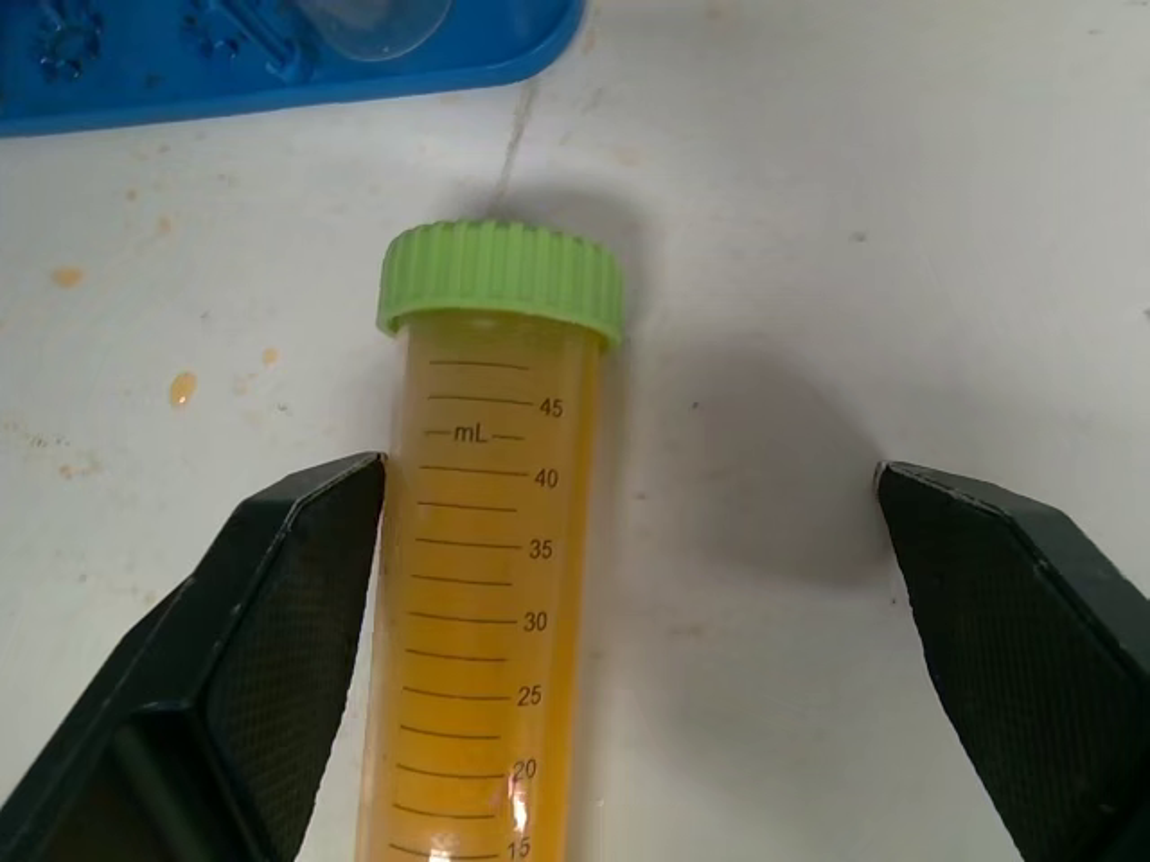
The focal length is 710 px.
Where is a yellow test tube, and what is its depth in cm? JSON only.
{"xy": [482, 591], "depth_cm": 9.3}
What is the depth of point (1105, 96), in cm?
10.7
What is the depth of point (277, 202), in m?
0.13
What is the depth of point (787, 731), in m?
0.10
